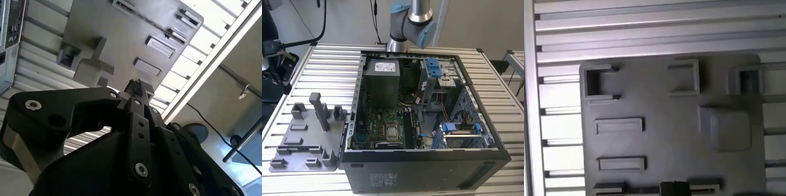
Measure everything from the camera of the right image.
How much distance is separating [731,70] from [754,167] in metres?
0.12

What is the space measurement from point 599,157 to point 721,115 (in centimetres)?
18.9

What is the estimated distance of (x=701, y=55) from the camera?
34.8 centimetres

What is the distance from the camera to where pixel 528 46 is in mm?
358

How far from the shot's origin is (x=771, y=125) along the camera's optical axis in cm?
34.6

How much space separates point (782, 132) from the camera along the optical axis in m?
0.35

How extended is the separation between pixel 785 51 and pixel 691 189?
198mm

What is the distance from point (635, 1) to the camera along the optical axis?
0.35 meters

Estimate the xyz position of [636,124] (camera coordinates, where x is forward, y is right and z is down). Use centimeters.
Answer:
(33.7, -2.2, 3.1)

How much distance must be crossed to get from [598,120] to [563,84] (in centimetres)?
6.6

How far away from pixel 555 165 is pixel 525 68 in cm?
13.0

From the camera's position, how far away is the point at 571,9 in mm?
356

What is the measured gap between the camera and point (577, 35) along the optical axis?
0.35m

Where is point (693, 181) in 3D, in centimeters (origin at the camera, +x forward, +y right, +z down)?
(34.2, 4.6, 10.0)

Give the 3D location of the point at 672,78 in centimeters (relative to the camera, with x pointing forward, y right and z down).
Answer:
(34.3, 2.1, -2.3)

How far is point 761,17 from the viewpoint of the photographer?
1.136 ft

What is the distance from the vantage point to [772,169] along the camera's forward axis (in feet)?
1.13
